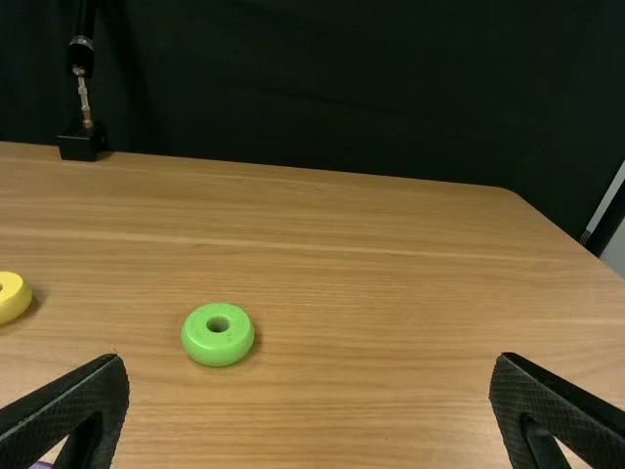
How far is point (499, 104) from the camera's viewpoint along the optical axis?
25.30 inches

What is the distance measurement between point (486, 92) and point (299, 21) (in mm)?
331

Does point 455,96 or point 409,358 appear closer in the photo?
point 409,358

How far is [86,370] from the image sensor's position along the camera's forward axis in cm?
8.1

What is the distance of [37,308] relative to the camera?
0.297 meters

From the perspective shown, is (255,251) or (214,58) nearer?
(255,251)

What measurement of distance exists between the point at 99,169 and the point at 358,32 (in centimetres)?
43.5

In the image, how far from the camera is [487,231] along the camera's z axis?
517 mm

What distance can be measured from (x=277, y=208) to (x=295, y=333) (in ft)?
0.693

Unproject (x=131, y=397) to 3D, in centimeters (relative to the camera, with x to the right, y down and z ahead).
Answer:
(-11.4, 10.5, 24.5)

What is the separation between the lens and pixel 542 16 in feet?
1.891

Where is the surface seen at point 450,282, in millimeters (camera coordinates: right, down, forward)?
(154, 50, 403)

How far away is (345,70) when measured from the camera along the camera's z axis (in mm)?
613

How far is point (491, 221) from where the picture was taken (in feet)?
1.792

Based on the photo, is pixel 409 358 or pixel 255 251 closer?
pixel 409 358

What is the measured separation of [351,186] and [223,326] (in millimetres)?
349

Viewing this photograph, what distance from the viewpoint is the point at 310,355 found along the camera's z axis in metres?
0.296

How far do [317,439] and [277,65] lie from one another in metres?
0.549

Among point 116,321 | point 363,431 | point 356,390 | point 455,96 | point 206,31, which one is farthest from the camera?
point 455,96

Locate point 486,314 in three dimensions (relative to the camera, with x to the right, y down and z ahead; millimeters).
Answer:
(175, 76, 366)

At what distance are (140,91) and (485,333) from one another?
24.22 inches

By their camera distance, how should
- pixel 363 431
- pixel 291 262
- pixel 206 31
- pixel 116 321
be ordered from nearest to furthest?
pixel 363 431 → pixel 116 321 → pixel 291 262 → pixel 206 31

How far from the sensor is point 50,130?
0.628 metres
